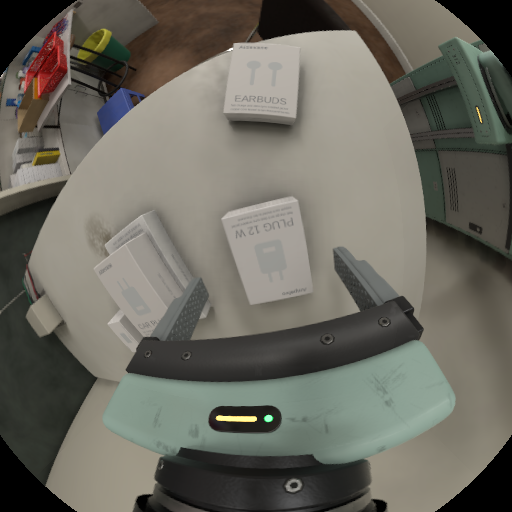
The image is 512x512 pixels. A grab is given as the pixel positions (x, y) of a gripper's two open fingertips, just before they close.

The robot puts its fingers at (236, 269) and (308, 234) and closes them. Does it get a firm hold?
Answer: Yes

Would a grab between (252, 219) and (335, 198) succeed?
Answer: No

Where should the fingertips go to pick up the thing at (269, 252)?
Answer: [[231, 257], [311, 240]]

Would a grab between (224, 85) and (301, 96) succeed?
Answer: Yes

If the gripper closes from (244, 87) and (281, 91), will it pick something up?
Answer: No

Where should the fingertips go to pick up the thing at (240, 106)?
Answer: [[220, 83], [307, 89]]

